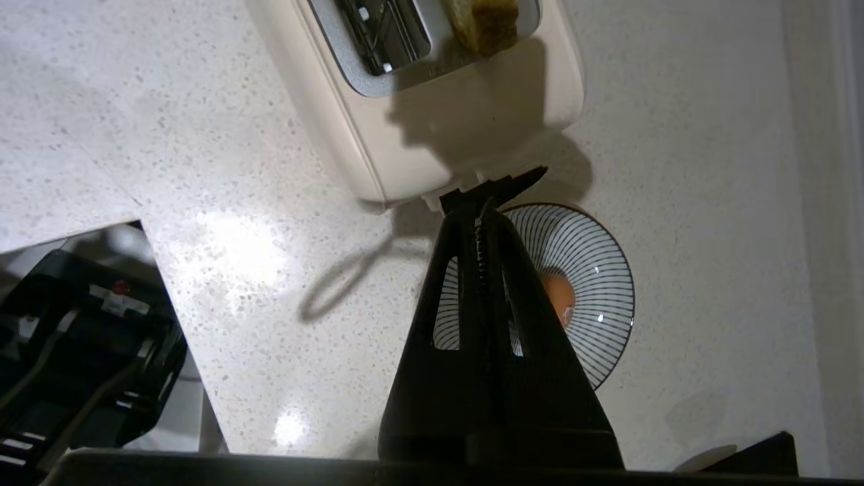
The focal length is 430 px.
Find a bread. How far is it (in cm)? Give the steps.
Location: (478, 24)
Endpoints: (453, 28), (516, 28)
Apparent size = 516 - 453 = 63 px
Real size: about 2.6 cm
Depth = focal length * real size / apparent size = 430 * 2.6 / 63 = 17.7 cm
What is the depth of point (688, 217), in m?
0.417
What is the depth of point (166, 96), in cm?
30.3
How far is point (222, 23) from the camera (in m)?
0.306
